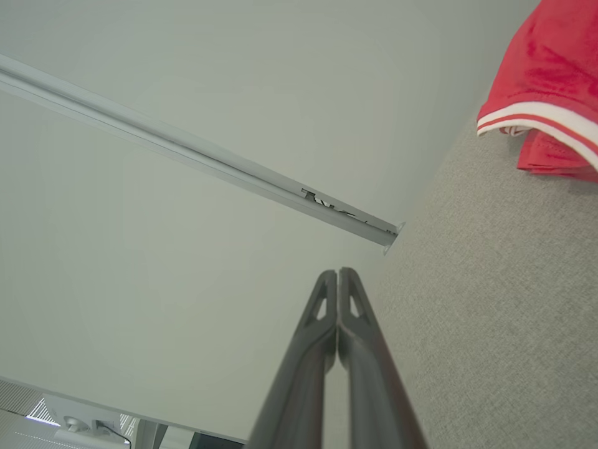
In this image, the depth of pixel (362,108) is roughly 68 cm.
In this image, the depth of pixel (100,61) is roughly 71 cm.
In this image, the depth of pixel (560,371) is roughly 14 cm.
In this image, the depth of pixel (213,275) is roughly 89 cm.
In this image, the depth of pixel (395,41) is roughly 62 cm.
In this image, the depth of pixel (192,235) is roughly 85 cm.
